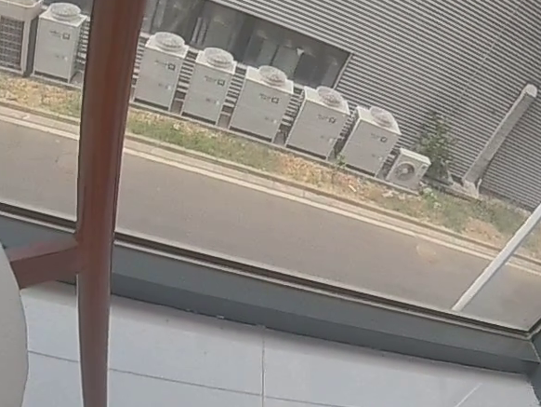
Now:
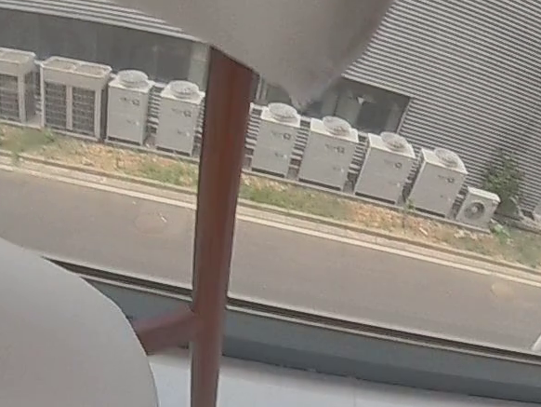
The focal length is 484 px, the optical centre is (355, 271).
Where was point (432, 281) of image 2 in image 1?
[354, 239]
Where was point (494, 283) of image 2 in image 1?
[418, 245]
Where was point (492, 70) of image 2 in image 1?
[432, 30]
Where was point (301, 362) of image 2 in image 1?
[216, 311]
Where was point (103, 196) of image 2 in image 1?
[23, 126]
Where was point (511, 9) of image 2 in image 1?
out of view
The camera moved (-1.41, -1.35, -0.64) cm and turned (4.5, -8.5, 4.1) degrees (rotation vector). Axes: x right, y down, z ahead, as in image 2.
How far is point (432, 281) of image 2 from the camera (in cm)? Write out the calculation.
In image 1: (354, 239)
Lens distortion: small
Corrected for the turn = (354, 239) rotated by (-4.5, 8.5, -4.1) degrees = (425, 275)
Shift in x = 425 - 432 = -7 px, too small to triangulate
Depth by eye ≈ 89.2 cm
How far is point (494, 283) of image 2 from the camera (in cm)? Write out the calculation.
In image 1: (418, 245)
Lens distortion: small
Corrected for the turn = (418, 245) rotated by (-4.5, 8.5, -4.1) degrees = (492, 276)
Shift in y = 276 - 283 = -7 px, too small to triangulate
Depth by eye ≈ 89.3 cm
